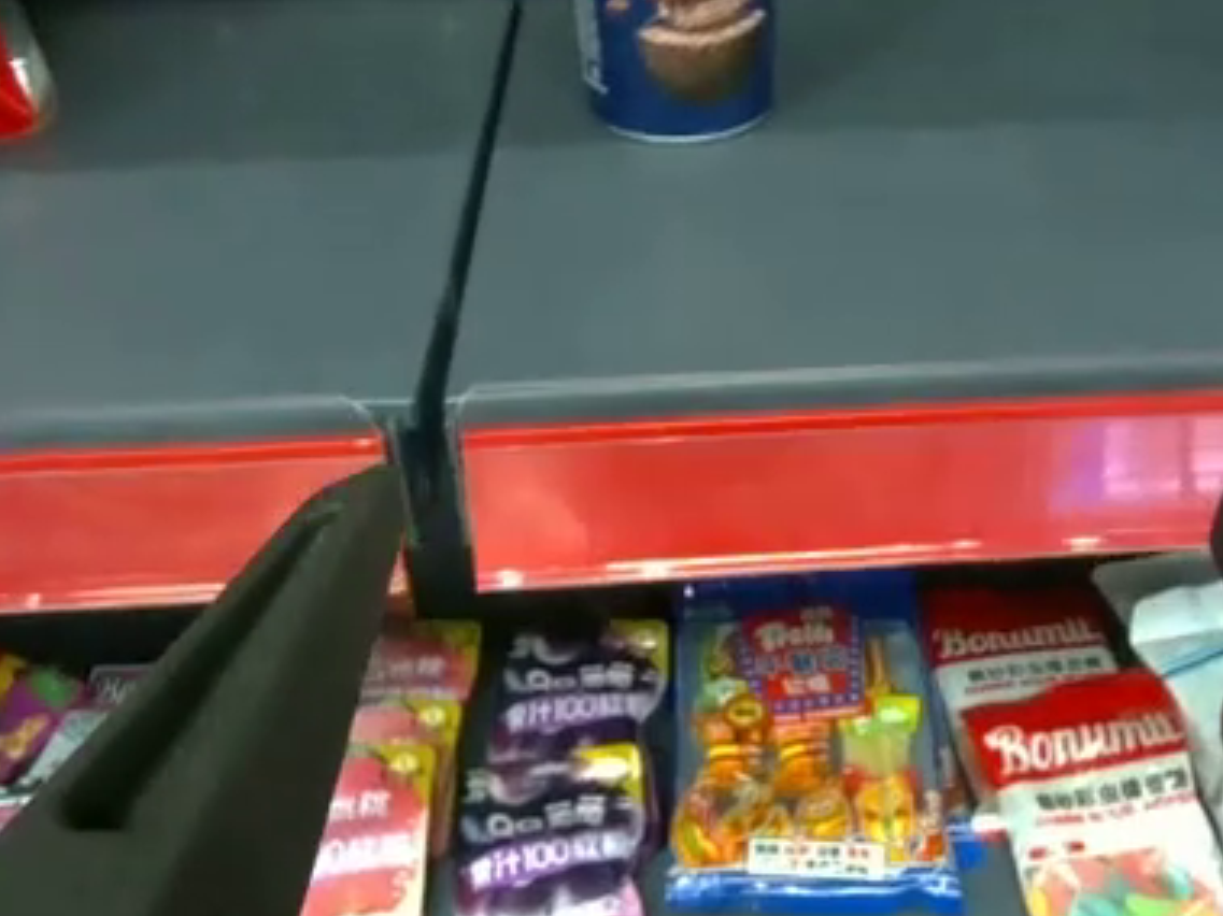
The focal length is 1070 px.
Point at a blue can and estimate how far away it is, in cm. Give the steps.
Pixel: (676, 11)
Opposite edges: (582, 49), (772, 49)
Size in pixels = 772 − 582 = 190 px
Actual size ≈ 6.2 cm
Distance from the camera = focal length × actual size ÷ size in pixels = 1070 × 6.2 ÷ 190 = 34.9 cm
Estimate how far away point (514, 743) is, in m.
0.645
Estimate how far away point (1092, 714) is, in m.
0.617
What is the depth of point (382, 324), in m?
0.275
